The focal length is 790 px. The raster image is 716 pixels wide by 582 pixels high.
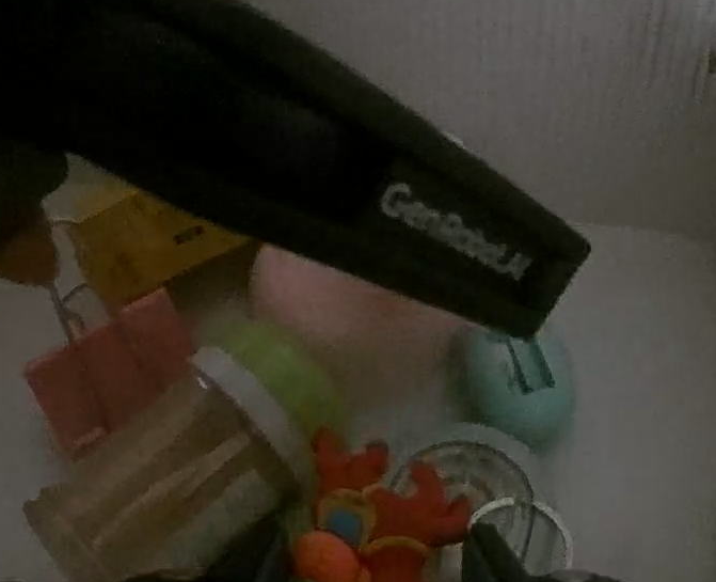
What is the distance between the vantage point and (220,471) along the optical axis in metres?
0.171

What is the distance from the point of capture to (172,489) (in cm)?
16.8

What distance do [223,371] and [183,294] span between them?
6.9 cm

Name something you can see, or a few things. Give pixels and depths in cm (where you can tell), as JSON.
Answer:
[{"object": "pink binder clip", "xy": [113, 376], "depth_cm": 21.0}, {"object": "clear glass", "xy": [481, 483]}, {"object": "white lid", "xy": [245, 396], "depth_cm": 17.8}, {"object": "yellow block", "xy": [145, 248], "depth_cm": 22.4}]

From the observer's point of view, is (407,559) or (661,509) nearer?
(407,559)

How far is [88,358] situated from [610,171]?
160 mm

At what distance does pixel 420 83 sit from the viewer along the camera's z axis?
0.222 meters

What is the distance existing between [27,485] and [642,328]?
0.604 feet

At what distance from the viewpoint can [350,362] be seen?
208 mm

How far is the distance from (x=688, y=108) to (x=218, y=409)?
149 mm

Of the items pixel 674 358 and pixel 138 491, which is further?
pixel 674 358

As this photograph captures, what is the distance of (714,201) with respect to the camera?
0.226m

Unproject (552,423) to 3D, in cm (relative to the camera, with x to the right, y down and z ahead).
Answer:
(5.0, 3.4, 19.8)

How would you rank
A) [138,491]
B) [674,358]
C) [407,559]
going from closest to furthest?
[407,559], [138,491], [674,358]

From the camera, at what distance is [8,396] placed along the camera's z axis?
0.746ft

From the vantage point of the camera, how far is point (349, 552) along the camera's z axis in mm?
128

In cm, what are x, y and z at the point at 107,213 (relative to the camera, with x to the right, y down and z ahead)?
(-7.1, -2.3, 21.9)

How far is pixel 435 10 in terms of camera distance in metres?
0.203
